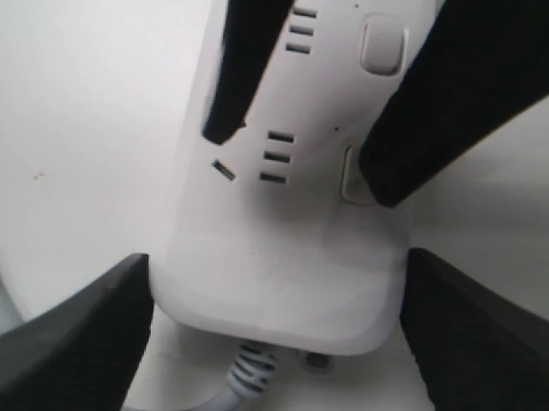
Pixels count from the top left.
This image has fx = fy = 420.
[request] Ignoring left-right and up-down, how far ahead of the fingers along the approach axis is the end switch at (346, 175)?
[reply] 0.3 in
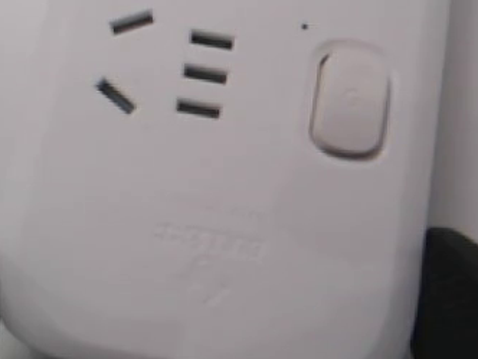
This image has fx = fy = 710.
[request] Ignoring left-right and up-down, how far ahead of the fingers along the approach axis is the switches at (352, 98)?
[reply] 0.4 in
